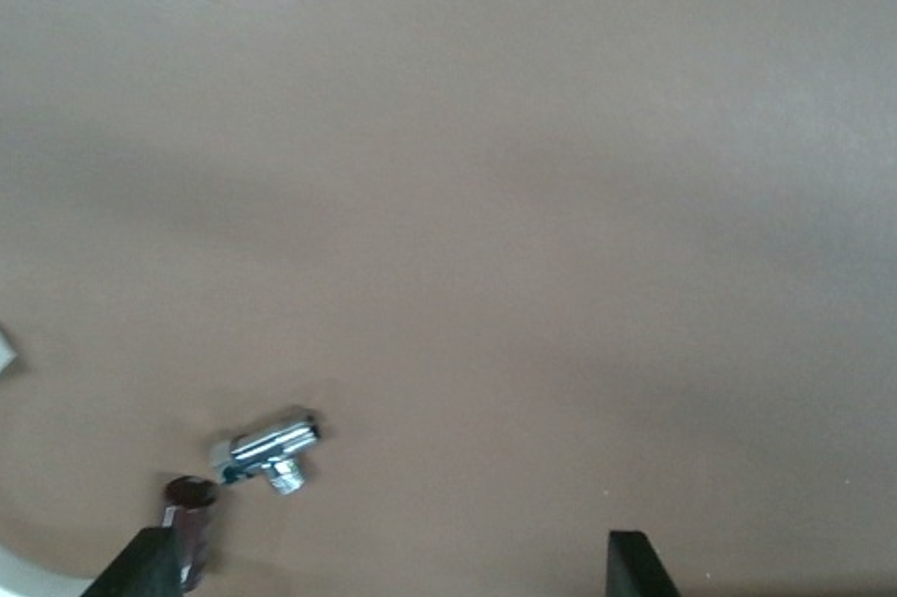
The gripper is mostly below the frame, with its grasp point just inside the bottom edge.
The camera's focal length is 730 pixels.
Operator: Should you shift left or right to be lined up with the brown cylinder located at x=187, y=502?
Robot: left
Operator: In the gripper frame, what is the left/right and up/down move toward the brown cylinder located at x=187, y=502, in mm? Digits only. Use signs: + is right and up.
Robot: -129, -71
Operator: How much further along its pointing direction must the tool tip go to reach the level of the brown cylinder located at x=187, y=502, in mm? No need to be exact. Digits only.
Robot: 228
